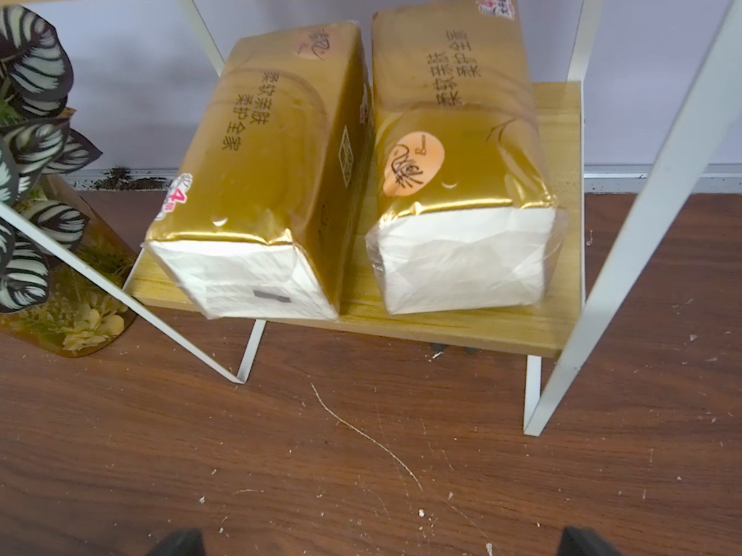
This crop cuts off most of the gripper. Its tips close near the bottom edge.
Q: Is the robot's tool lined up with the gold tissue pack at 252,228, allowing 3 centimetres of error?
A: No
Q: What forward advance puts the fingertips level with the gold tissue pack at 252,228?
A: Approximately 0.113 metres.
